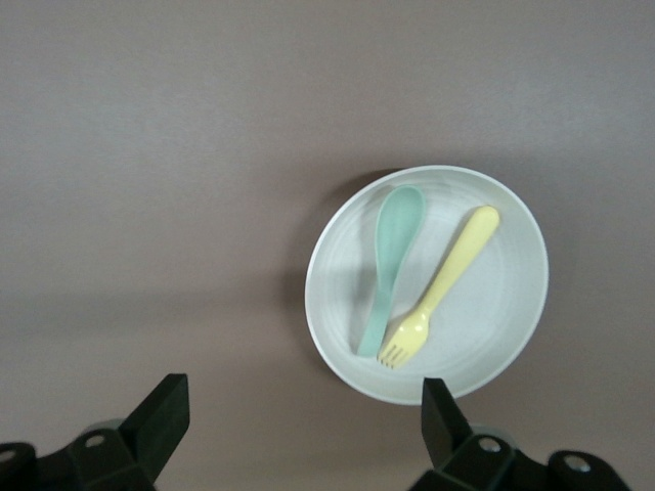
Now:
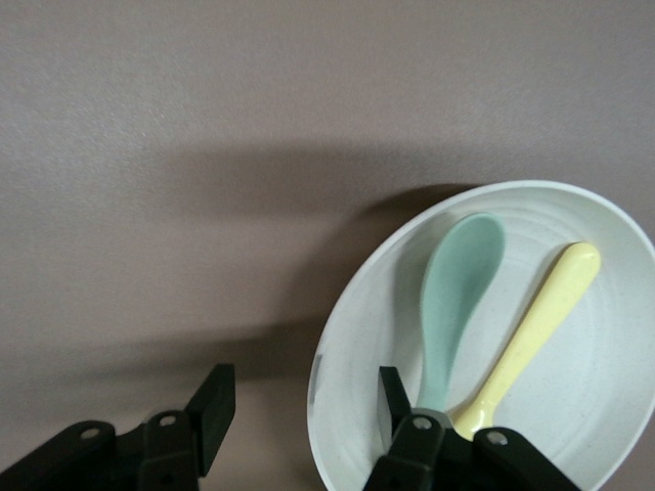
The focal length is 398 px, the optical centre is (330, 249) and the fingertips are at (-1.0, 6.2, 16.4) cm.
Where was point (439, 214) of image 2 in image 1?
[384, 186]
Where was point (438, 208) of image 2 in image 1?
[378, 182]
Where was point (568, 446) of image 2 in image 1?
[486, 346]
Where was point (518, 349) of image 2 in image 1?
[445, 275]
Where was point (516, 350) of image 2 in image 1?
[443, 276]
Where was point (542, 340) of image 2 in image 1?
[461, 269]
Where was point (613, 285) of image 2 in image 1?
[511, 235]
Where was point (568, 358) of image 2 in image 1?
[485, 285]
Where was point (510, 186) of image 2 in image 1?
[426, 169]
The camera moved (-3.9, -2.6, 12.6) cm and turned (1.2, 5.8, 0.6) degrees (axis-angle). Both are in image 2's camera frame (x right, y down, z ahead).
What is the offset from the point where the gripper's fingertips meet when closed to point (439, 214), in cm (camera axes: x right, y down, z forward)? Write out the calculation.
Same point in image 1: (384, 186)
Lens distortion: small
Without the rotation = (384, 186) rotated by (-1.2, -5.8, -0.6) degrees = (343, 195)
Disparity in x = 343 - 439 = -96 px
Pixels from centre = 343 - 330 = 13 px
Depth = (focal length * move right - pixels from centre * move ahead) / disparity = (398 * (-3.9) - 13 * 12.6) / (-96) = (-1552.2 - 163.8) / (-96) = -1716 / (-96) = 17.9 cm
Right of the camera = (x - centre x) * depth / focal length = (439 - 330) * 17.9 / 398 = 4.9 cm
Down from the camera = (y - centre y) * depth / focal length = (214 - 249) * 17.9 / 398 = -1.6 cm
Offset = (right, down, depth) - fingertips = (4.9, -1.6, 17.9) - (-1.0, 6.2, 16.4) = (5.9, -7.8, 1.5) cm
Between the fingers? no
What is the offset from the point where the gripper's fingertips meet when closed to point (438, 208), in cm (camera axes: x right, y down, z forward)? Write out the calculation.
Same point in image 1: (378, 182)
Lens distortion: small
Without the rotation = (378, 182) rotated by (-1.2, -5.8, -0.6) degrees = (337, 191)
Disparity in x = 337 - 438 = -101 px
Pixels from centre = 337 - 330 = 7 px
Depth = (focal length * move right - pixels from centre * move ahead) / disparity = (398 * (-3.9) - 7 * 12.6) / (-101) = (-1552.2 - 88.2) / (-101) = -1640.4 / (-101) = 16.2 cm
Right of the camera = (x - centre x) * depth / focal length = (438 - 330) * 16.2 / 398 = 4.4 cm
Down from the camera = (y - centre y) * depth / focal length = (208 - 249) * 16.2 / 398 = -1.7 cm
Offset = (right, down, depth) - fingertips = (4.4, -1.7, 16.2) - (-1.0, 6.2, 16.4) = (5.4, -7.9, -0.2) cm
Between the fingers? no
